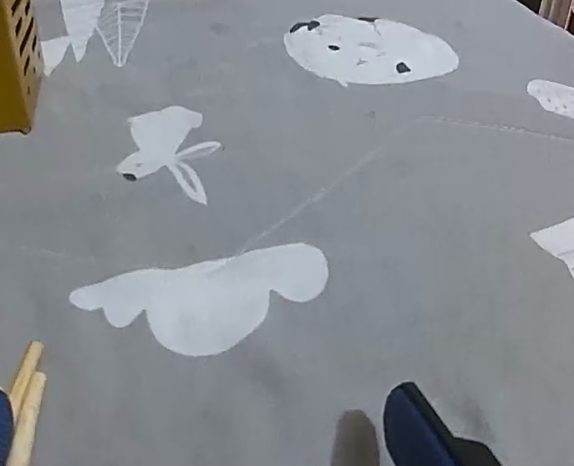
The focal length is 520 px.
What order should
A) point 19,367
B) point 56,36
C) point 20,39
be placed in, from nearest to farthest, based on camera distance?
point 19,367 → point 20,39 → point 56,36

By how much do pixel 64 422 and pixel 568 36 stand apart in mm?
459

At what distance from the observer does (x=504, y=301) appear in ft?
0.543

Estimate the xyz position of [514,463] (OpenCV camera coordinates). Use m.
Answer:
(0.066, 0.062, 0.124)

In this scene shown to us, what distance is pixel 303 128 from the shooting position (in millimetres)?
224

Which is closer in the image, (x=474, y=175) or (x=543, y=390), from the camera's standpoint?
(x=543, y=390)

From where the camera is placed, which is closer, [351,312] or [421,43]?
[351,312]

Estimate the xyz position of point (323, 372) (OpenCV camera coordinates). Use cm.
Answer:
(1.1, 3.9, 14.1)

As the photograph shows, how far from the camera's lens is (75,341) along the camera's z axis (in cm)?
13.8

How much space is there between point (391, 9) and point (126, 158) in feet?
0.805

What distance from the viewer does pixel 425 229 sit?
0.612 feet

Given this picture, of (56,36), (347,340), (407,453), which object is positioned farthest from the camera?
(56,36)

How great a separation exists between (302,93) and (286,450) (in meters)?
0.173

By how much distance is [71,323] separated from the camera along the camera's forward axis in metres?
0.142

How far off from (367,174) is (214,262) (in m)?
0.076

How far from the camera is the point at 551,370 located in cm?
14.7

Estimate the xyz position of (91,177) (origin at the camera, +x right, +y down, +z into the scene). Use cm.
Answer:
(-7.5, -2.2, 19.0)

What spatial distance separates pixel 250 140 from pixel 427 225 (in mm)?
81

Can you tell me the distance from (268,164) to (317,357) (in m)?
0.088

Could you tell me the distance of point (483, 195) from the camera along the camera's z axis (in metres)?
0.205

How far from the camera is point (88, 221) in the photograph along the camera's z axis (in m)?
0.172

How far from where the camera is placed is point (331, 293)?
0.529 ft

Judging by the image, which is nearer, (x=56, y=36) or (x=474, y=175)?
(x=474, y=175)
